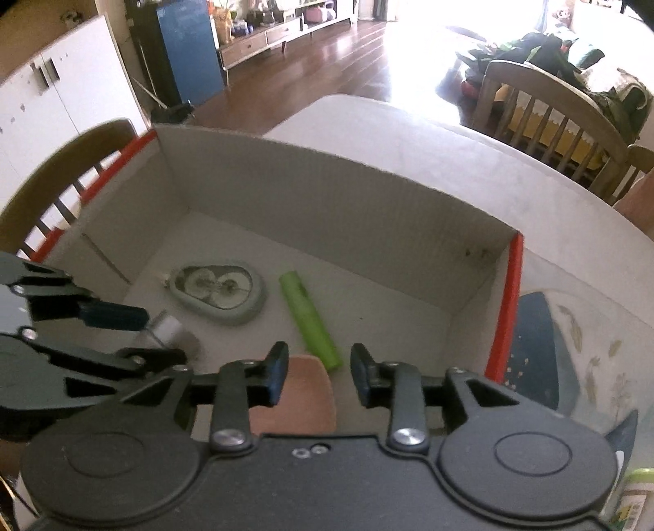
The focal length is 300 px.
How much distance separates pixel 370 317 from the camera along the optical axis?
23.2cm

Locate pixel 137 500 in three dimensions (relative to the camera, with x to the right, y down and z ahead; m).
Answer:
(-0.031, 0.037, 0.034)

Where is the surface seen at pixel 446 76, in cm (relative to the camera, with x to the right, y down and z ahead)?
(106.5, -174.7, 203.2)

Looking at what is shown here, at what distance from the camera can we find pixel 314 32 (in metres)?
2.630

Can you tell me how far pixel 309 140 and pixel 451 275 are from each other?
0.253 metres

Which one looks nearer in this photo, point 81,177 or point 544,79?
point 81,177

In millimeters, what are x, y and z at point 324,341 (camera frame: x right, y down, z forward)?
(2, 42, 210)

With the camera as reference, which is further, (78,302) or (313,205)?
(313,205)

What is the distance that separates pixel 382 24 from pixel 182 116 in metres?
3.222

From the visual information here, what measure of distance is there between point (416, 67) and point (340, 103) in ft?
8.210

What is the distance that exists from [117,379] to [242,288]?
130 mm

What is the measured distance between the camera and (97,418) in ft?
0.172

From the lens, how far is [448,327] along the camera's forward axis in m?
0.224

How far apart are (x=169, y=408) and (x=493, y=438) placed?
0.076 m

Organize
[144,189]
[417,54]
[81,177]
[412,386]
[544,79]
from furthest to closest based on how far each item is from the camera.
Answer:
[417,54]
[544,79]
[81,177]
[144,189]
[412,386]

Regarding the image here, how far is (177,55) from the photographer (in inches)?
52.63

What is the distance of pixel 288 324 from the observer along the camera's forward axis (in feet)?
0.760

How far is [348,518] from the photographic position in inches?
1.43

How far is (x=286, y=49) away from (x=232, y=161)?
118.76 inches

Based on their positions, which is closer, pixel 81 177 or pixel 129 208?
pixel 129 208

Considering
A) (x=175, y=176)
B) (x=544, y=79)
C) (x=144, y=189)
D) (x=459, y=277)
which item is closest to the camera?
(x=459, y=277)

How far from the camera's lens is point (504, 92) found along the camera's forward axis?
4.189 feet

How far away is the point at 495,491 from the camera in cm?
3.7
